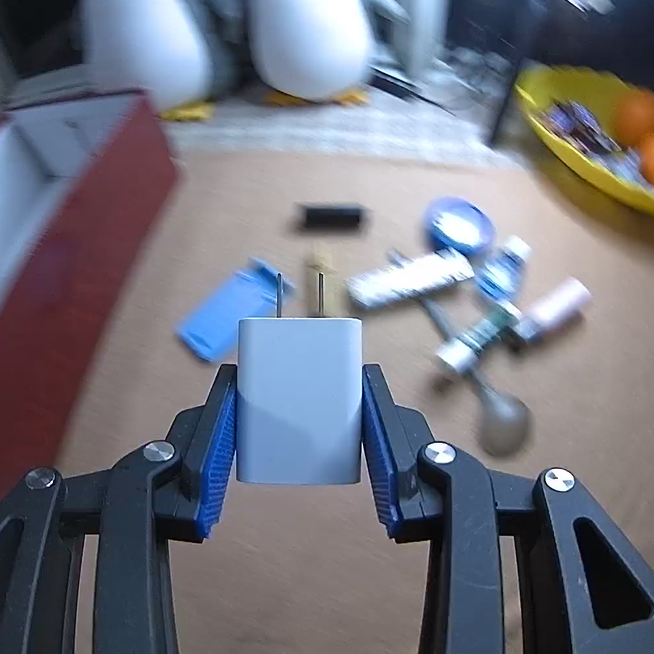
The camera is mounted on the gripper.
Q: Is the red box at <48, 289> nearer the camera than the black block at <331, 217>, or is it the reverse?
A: The red box is in front.
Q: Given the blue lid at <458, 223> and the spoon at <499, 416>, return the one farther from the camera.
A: Farther: the blue lid
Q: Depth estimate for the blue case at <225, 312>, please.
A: The camera is 27.8 cm from the blue case at <225, 312>.
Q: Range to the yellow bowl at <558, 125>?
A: It's about 31.9 cm away.
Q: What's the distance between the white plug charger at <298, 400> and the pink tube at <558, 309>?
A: They're about 22.8 cm apart.
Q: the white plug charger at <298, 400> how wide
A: I'd estimate 3.0 cm.
